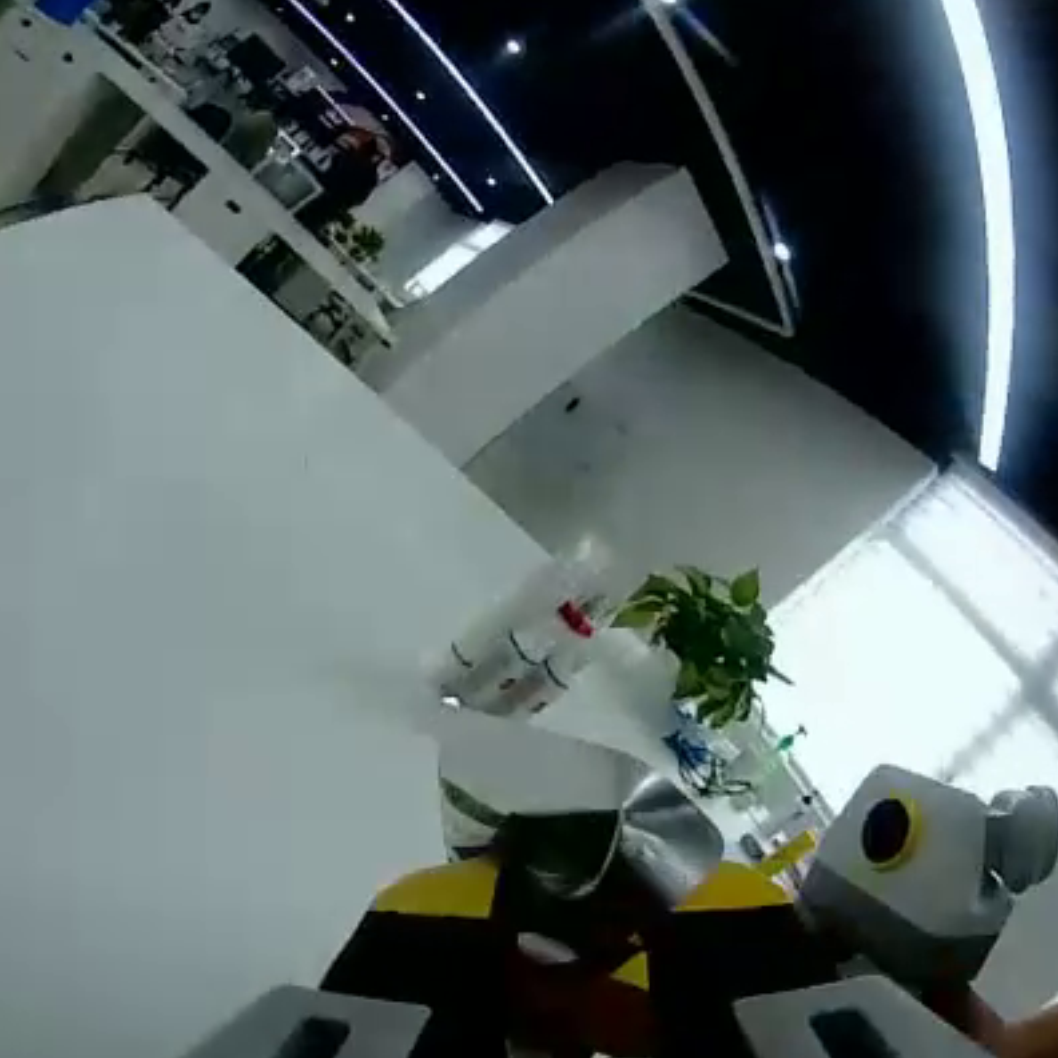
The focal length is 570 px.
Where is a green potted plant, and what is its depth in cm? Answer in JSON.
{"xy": [712, 618], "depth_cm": 116.9}
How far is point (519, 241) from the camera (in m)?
2.636
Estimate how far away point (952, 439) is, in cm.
251.0
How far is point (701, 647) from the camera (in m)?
1.146
